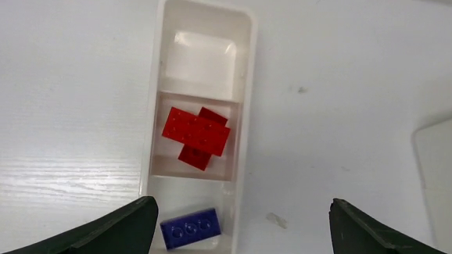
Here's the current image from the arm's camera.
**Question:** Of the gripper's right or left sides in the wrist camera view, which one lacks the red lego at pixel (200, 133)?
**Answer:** right

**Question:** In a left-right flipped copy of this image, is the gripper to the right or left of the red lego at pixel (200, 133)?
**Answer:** left

